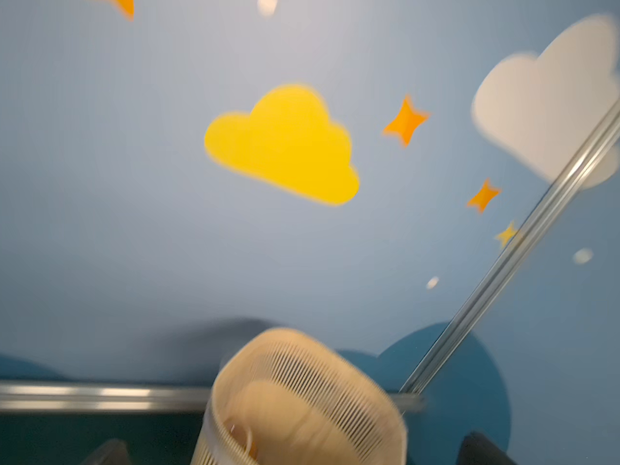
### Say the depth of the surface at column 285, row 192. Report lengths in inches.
19.3

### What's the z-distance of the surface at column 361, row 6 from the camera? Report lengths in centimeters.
41.8

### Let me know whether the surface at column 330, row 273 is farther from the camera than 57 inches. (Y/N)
N

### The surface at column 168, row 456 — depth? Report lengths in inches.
21.5

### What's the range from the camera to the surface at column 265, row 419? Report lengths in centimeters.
52.8

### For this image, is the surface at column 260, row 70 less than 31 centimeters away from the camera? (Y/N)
N

